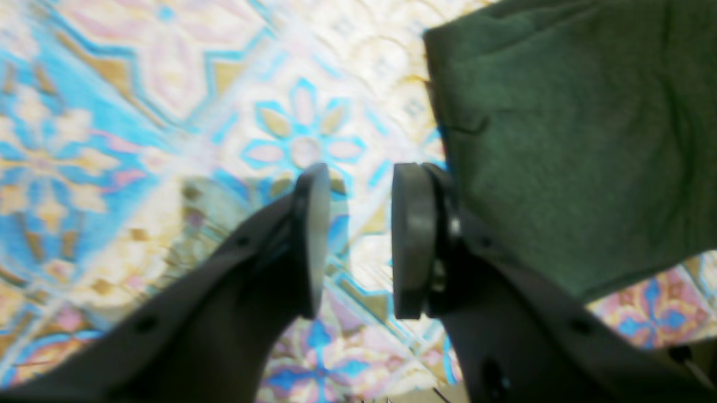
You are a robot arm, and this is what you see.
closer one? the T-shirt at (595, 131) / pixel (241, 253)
pixel (241, 253)
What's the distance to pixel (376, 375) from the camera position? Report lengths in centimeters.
~22.4 cm
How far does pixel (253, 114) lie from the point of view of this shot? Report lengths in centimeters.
~18.7 cm
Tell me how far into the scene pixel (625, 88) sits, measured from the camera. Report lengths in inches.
~8.1 in
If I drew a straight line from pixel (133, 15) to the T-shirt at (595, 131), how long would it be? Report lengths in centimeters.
~24.8 cm
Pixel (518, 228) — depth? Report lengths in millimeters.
~205 mm
